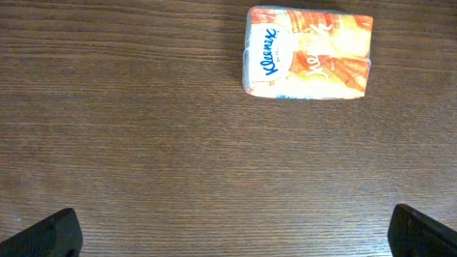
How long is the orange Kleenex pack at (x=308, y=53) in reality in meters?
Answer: 0.08 metres
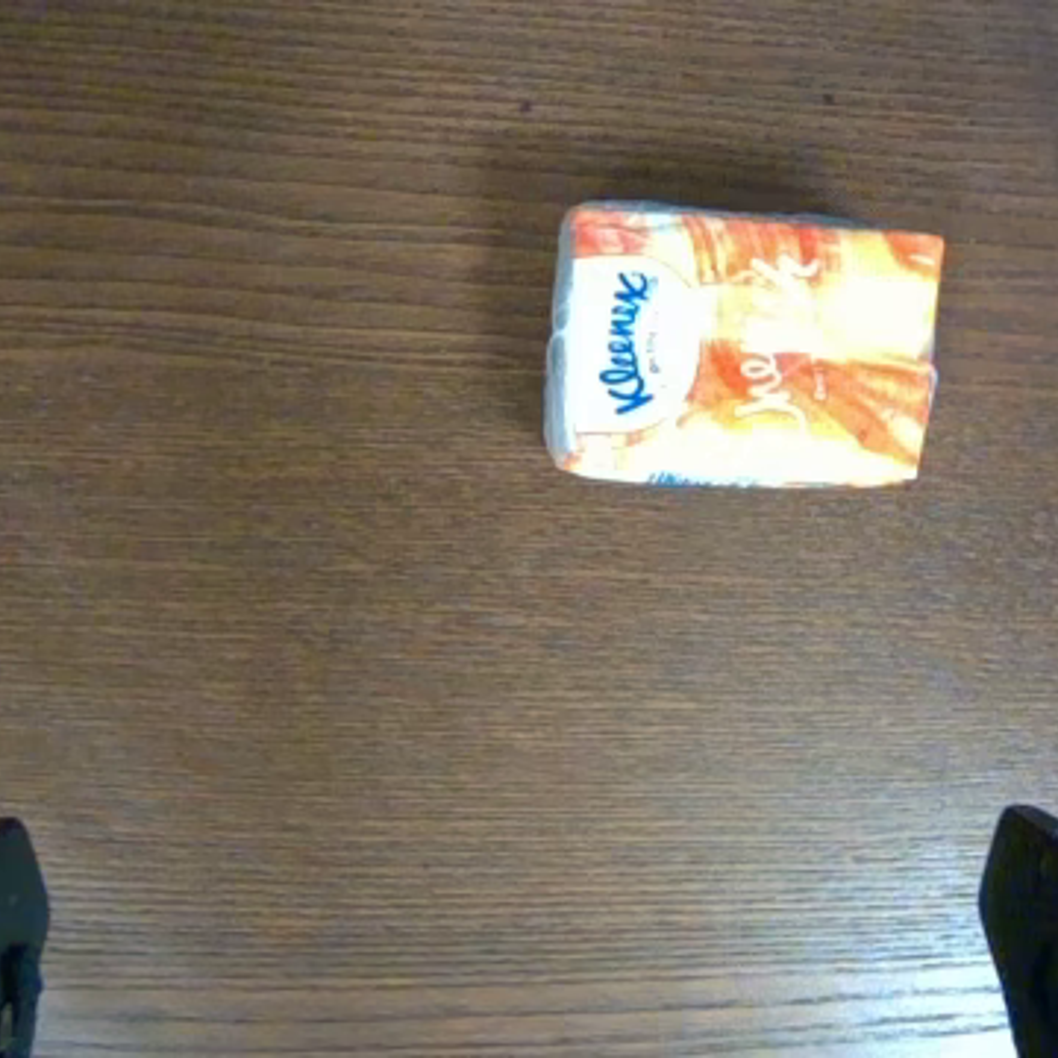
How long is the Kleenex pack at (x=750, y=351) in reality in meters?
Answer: 0.08 metres
